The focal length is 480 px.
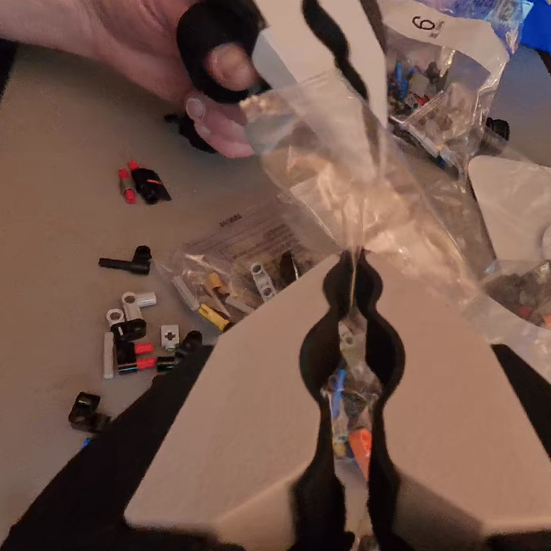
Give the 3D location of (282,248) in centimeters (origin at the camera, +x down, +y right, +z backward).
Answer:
(-1.5, 1.0, -29.4)

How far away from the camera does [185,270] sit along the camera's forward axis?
10.72 inches

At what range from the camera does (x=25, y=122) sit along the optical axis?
0.318m

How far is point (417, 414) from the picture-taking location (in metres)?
0.075

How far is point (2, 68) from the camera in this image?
0.329 meters

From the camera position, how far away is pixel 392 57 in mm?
402

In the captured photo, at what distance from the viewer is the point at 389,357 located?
97 mm

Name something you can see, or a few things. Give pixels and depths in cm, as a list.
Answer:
- grey table (32,224): 27.9 cm
- small opened bag (229,279): 27.4 cm

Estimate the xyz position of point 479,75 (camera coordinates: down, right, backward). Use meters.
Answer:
(-0.166, 0.176, -0.381)

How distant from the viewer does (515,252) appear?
0.336 m

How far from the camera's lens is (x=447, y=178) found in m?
0.366
